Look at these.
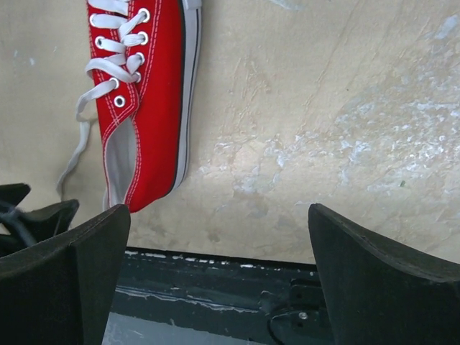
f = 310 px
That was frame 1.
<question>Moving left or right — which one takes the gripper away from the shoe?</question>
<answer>right</answer>
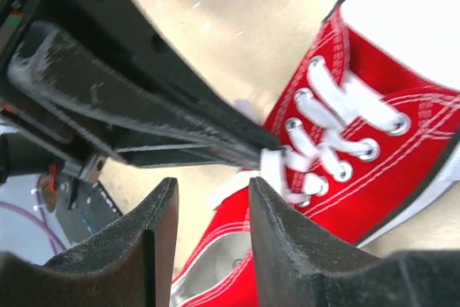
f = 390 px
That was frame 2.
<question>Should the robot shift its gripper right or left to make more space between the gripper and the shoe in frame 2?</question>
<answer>left</answer>
